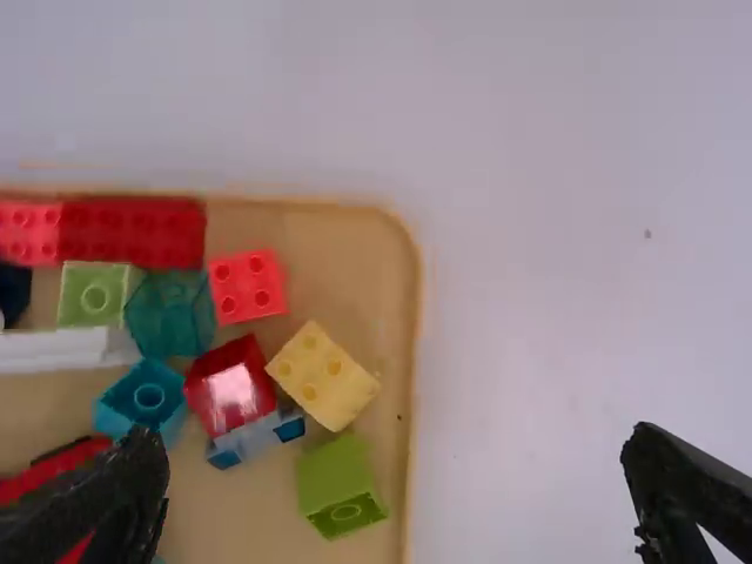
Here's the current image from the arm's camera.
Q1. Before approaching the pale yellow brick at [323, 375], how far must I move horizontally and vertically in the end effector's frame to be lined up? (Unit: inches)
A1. left by 1.2, then down by 2.3

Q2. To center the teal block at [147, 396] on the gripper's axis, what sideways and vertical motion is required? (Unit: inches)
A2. left by 4.4, then down by 2.7

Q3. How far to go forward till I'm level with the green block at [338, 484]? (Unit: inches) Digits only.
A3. 2.9

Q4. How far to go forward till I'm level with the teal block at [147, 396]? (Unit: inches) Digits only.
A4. 3.9

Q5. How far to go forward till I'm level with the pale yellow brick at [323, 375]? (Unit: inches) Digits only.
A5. 4.1

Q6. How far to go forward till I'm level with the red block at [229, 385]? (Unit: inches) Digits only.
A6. 3.9

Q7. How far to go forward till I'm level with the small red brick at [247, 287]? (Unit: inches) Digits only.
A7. 5.0

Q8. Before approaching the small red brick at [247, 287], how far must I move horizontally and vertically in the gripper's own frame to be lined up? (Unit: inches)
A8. left by 2.6, then down by 1.0

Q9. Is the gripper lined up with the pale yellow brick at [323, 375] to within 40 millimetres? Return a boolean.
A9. false

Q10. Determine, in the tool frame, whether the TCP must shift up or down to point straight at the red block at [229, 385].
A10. down

